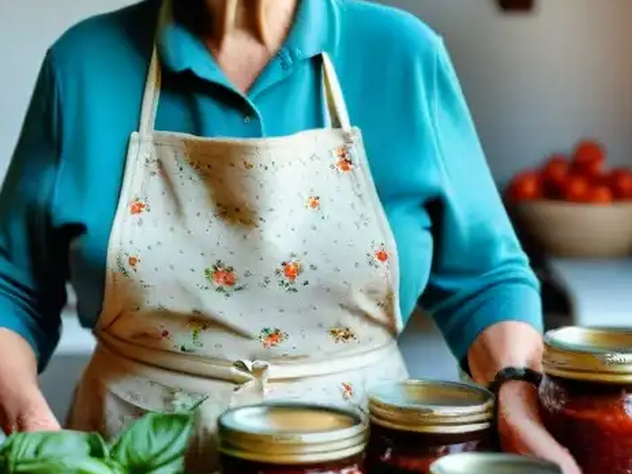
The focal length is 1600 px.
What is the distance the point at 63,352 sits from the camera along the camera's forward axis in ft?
9.33

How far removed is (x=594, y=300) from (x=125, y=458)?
168 cm

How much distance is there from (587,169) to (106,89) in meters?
1.67

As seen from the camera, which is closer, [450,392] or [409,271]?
[450,392]

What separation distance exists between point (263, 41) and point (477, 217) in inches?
12.0

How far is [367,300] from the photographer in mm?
1756

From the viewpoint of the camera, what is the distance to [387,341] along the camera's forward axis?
1.80m

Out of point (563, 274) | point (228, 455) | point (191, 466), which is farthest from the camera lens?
point (563, 274)

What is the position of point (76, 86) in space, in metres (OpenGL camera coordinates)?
(-0.26, 0.16, -1.73)

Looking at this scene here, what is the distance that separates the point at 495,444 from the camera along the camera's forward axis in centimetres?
134

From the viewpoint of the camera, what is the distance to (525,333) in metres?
1.66

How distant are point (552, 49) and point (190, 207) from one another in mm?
1853

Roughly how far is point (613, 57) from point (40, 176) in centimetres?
196

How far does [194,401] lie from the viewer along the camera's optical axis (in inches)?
67.2

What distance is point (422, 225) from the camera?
1755 mm

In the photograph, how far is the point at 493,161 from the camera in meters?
3.47

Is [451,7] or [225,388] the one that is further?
[451,7]

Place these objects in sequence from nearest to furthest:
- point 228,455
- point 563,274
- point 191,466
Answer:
point 228,455 → point 191,466 → point 563,274

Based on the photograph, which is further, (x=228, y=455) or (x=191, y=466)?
(x=191, y=466)

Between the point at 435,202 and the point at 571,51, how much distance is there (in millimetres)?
1749

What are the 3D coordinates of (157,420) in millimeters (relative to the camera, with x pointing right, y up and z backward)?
(-126, -145, -1283)

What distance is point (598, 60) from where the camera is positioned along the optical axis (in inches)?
135

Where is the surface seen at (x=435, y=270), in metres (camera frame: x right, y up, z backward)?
(0.13, -0.04, -1.78)
